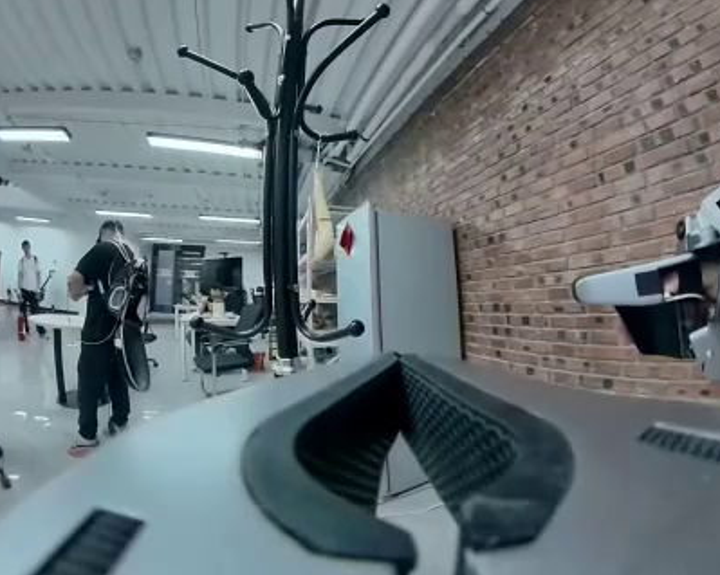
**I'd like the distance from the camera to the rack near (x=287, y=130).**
1.3 feet

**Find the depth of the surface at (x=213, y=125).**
8.1 feet

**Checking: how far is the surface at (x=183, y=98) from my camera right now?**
6.5 feet

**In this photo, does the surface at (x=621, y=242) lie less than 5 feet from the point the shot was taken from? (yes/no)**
yes

